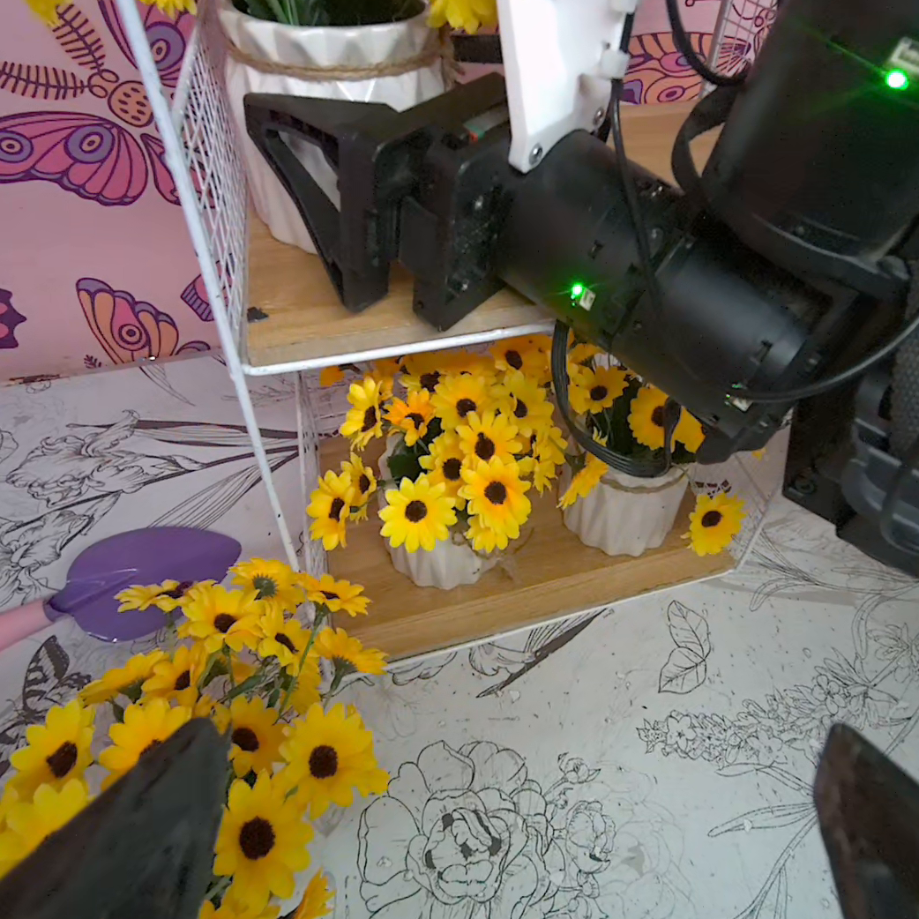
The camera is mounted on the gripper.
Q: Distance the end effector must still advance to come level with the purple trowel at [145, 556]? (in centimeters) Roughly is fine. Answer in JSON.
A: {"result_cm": 26}
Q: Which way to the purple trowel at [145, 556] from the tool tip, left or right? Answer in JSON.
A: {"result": "left"}
